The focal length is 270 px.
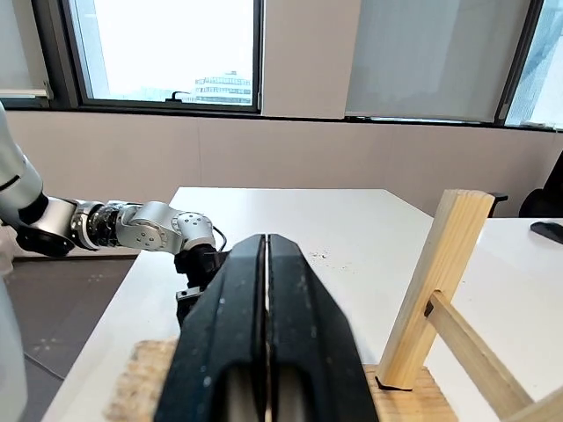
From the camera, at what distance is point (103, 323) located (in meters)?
0.366

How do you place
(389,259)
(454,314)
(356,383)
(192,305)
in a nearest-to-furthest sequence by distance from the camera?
(356,383) → (454,314) → (192,305) → (389,259)

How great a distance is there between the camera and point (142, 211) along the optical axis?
1.132 ft

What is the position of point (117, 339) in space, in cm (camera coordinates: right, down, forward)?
(-20.5, 14.6, 34.3)

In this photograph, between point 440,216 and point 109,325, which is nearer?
point 440,216

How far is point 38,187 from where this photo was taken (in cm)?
32.7

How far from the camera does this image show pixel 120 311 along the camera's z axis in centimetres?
38.7

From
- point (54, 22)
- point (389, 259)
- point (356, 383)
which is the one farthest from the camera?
point (54, 22)

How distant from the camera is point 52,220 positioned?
1.092 ft

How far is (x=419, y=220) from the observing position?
66.8 centimetres

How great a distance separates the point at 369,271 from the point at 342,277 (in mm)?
54

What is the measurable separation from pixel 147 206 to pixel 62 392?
8.75 inches

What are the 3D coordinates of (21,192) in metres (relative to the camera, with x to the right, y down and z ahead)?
(-0.294, -0.038, 0.305)

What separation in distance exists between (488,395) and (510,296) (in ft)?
1.199

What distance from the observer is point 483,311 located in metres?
0.389

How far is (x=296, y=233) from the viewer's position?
0.597 metres

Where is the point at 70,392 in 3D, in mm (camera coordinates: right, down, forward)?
(-217, 175, 277)

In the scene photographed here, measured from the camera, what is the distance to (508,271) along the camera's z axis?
477 mm

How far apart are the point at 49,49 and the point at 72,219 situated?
1465 millimetres

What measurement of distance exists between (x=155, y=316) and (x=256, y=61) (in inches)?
53.65

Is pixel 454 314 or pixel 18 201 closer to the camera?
pixel 454 314

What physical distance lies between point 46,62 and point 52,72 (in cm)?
5.0

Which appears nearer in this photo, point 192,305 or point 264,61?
point 192,305
